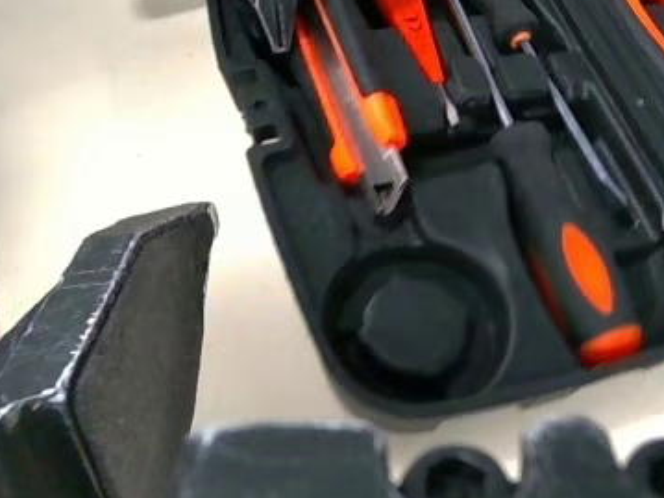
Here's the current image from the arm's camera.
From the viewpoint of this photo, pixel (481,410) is 22 centimeters away.
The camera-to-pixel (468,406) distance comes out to 22 centimeters.
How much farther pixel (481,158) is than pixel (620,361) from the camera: 4 centimeters.
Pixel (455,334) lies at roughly 23 centimeters from the camera.
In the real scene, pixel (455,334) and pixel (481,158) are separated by 7 centimeters, point to point.
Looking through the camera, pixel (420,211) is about 24 centimeters away.
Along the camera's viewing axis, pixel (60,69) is 29 centimeters out.
